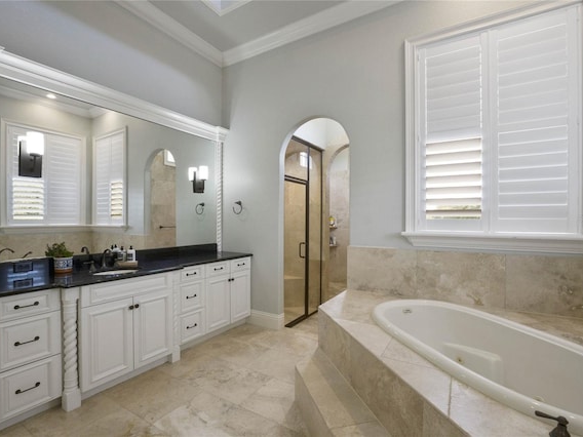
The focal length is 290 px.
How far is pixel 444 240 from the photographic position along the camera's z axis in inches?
92.1

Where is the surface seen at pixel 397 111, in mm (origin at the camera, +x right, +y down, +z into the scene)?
(922, -935, 2537)

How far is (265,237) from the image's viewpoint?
3.35 meters

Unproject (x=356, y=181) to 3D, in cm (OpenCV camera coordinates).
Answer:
(61, -35, 273)

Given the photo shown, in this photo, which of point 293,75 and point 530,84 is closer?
point 530,84

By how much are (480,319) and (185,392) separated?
2118 millimetres

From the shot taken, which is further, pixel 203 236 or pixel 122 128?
pixel 203 236

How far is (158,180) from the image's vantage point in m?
2.94

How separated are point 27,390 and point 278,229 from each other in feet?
7.60

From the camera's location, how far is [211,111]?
11.6 feet

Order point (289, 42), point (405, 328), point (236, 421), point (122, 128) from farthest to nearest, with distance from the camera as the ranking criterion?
point (289, 42)
point (122, 128)
point (405, 328)
point (236, 421)

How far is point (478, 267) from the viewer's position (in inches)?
89.1

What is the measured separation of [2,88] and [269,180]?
88.5 inches

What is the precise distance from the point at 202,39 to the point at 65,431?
365 centimetres

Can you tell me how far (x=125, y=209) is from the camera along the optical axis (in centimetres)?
264

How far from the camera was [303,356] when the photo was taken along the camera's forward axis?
2665 millimetres

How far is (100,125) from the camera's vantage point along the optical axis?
2450 millimetres

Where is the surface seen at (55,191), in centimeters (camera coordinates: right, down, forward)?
(-184, -21, 222)

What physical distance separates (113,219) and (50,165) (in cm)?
62

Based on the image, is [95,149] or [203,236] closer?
[95,149]

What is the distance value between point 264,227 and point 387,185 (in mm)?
1455

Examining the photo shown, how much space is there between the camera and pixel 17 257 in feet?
6.69

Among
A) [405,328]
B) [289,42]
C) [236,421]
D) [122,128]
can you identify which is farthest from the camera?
[289,42]
